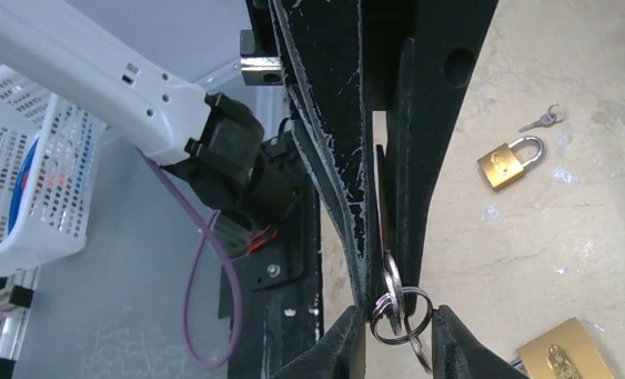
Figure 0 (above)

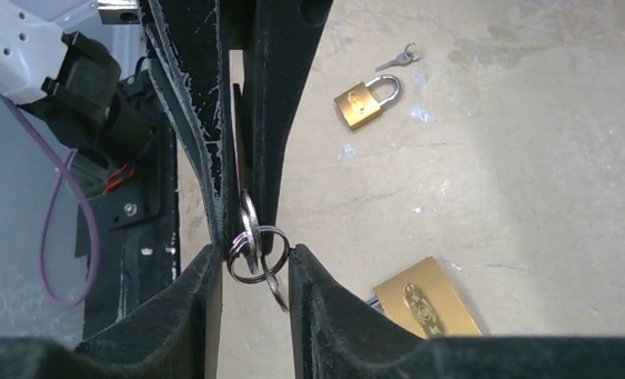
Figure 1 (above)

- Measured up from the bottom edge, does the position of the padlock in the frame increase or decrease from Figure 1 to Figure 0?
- decrease
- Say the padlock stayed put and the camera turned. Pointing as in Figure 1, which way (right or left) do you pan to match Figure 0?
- left
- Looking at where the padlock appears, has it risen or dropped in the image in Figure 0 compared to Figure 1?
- dropped
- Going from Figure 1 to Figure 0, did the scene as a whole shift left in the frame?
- no
